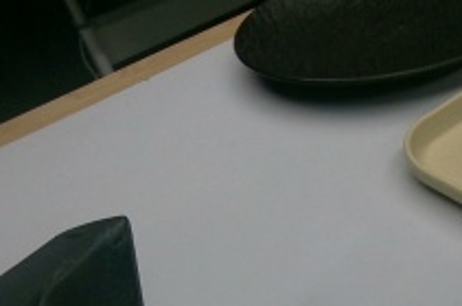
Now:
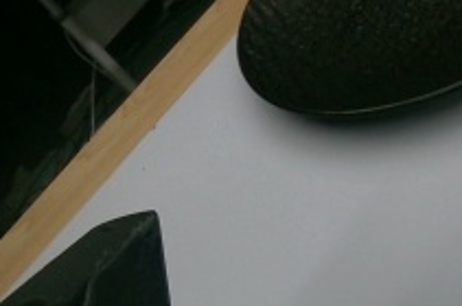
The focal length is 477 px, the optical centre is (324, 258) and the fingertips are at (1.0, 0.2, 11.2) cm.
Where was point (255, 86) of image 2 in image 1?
[243, 56]
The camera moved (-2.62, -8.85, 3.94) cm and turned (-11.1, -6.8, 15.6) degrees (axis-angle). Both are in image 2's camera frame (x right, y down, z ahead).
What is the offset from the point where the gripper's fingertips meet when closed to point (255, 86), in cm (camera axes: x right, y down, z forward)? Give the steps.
In image 1: (243, 56)
Lens distortion: small
Without the rotation = (243, 56) rotated by (11.1, 6.8, -15.6) degrees = (226, -32)
Parallax in y = -32 - 86 = -118 px
Pixels from centre = -32 - 258 = -290 px
Depth = (focal length · move down - pixels from centre · move ahead) / parallax = (477 · (-8.85) - (-290) · 3.94) / (-118) = (-4221.45 - (-1142.6)) / (-118) = -3078.85 / (-118) = 26.1 cm
Right of the camera = (x - centre x) · depth / focal length = (255 - 324) · 26.1 / 477 = -3.8 cm
Down from the camera = (y - centre y) · depth / focal length = (86 - 258) · 26.1 / 477 = -9.4 cm
From the fingertips = (right, down, depth) - fingertips = (-3.8, -9.4, 26.1) - (1.0, 0.2, 11.2) = (-4.8, -9.6, 14.9) cm
Between the fingers? no
